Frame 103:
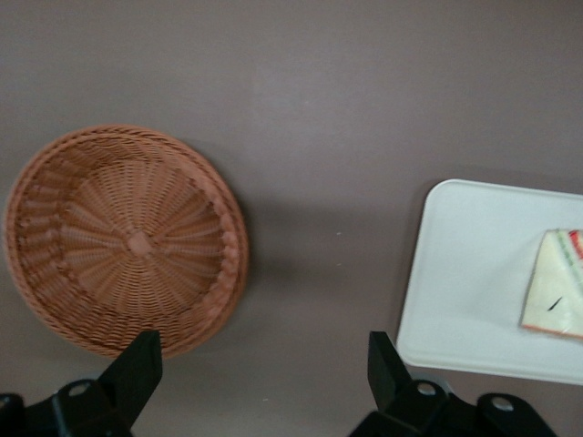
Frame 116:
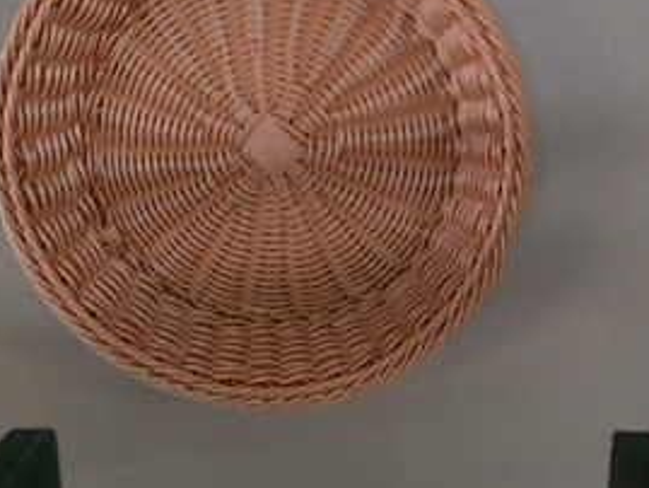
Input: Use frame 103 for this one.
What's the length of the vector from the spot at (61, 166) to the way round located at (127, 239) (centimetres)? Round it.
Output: 12
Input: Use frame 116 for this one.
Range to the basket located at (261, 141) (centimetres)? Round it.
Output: 55
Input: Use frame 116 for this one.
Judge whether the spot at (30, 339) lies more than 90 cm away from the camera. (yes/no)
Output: no
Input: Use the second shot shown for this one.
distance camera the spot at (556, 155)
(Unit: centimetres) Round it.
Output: 55
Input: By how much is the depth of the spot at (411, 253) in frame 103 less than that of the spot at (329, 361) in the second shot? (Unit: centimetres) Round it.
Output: 8
